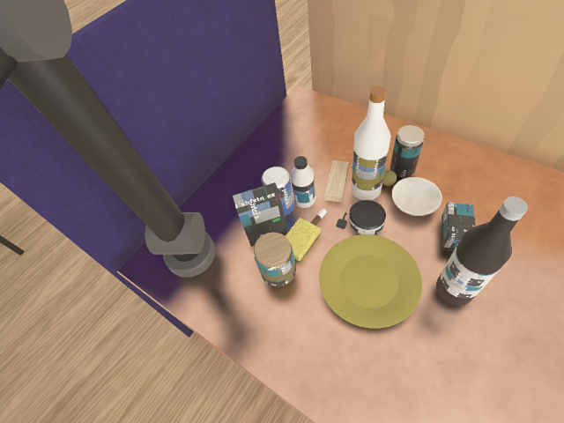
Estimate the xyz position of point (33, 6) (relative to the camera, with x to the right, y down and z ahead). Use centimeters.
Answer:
(-24.3, -20.1, 34.7)

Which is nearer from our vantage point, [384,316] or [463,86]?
[384,316]

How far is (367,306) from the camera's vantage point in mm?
741

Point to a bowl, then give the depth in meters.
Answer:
(417, 196), 0.881 meters

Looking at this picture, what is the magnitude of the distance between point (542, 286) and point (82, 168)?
3.221 feet

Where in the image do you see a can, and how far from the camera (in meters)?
(367,217), 0.827 meters

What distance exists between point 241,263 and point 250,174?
0.893 feet

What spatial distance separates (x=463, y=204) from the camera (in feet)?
2.60

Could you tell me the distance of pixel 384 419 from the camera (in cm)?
62.8

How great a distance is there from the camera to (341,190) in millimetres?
894

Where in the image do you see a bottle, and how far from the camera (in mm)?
[479,255], 571 mm

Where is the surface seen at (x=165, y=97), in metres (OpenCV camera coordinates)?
(-0.277, -0.270, 0.838)

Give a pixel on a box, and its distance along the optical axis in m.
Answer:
[261,211], 0.761 m

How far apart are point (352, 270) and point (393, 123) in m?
0.49

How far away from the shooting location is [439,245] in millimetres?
804

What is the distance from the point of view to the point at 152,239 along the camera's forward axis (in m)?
0.74

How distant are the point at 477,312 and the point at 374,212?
11.50 inches

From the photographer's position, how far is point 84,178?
2.469 feet

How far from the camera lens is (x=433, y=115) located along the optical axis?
1.10m

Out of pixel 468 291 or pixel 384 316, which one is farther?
pixel 384 316

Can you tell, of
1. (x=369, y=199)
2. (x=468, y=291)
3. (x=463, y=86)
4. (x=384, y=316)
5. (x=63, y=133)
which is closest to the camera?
(x=63, y=133)
